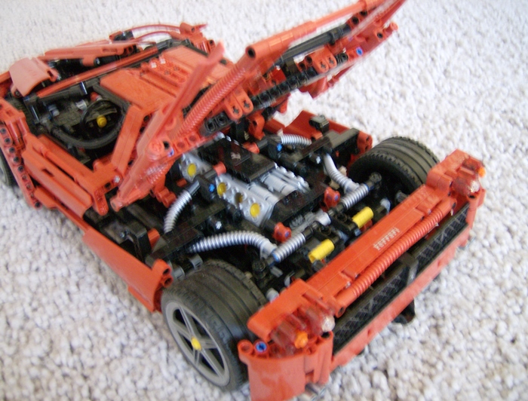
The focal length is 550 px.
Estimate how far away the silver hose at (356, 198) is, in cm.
36.0
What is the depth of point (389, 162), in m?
0.39
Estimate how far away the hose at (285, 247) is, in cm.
32.6
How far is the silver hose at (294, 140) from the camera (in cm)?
41.9
